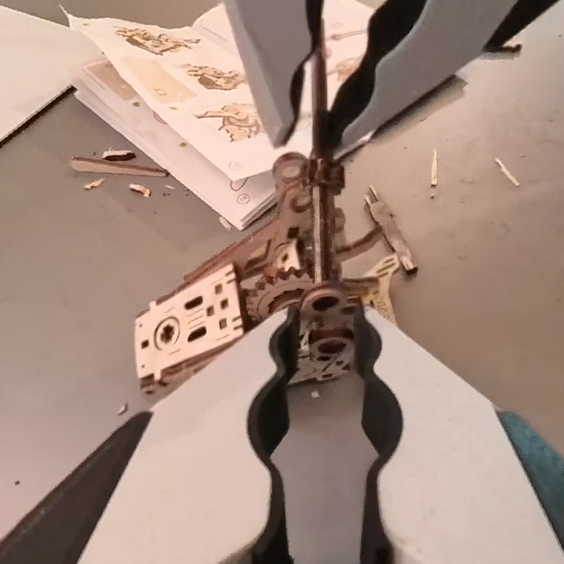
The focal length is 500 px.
> What depth would a depth sensor at the camera report for the surface at (398, 178)?
a) 14.2cm
b) 26.4cm
b) 26.4cm
> The open instruction booklet located at (180, 90) is less than 70cm from camera, true?
a) Yes
b) No
a) Yes
> Is the thin dark axle rod located at (320, 219) nearer to the point the photo was taken from than the small wooden model located at (193, 330)?
a) No
b) Yes
b) Yes
> How far is the loose stick located at (388, 229) from me, looking through this camera?
a) 23.9cm
b) 50.3cm
a) 23.9cm
